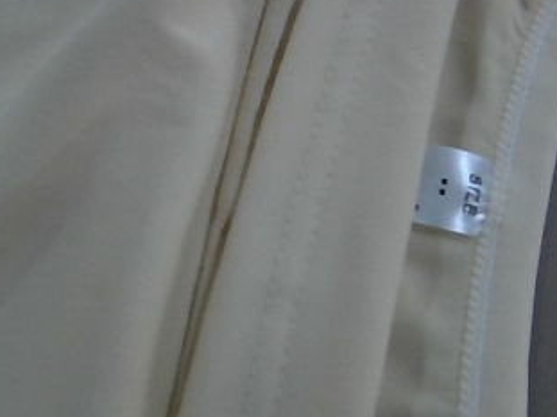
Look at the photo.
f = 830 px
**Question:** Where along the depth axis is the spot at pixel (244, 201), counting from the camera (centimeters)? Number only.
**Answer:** 18.3

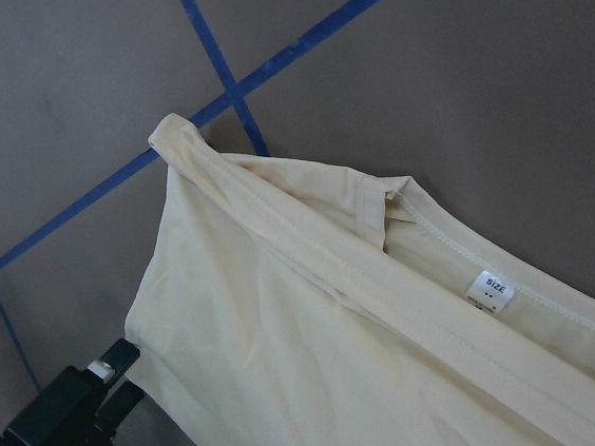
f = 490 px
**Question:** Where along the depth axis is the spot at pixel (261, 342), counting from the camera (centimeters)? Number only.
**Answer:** 35.2

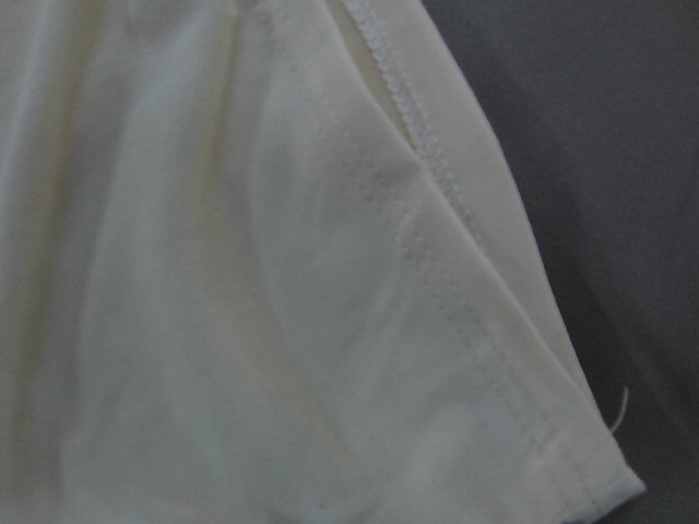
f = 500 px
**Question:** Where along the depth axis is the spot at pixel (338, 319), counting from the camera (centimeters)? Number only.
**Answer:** 14.2

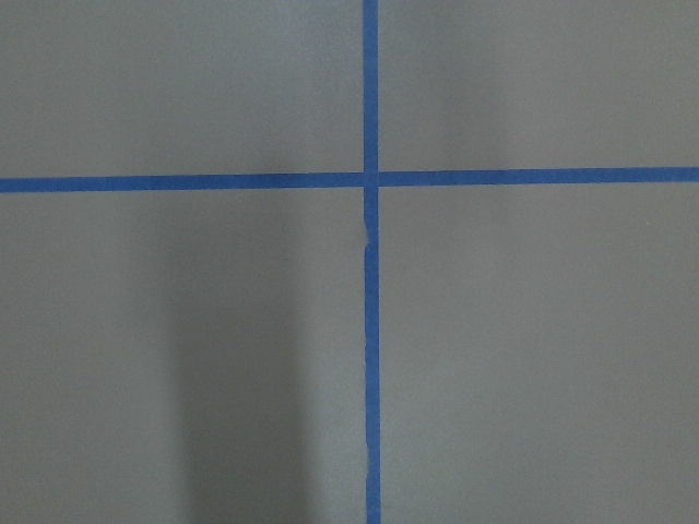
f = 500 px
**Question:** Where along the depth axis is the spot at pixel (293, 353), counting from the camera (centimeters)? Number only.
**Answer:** 35.1

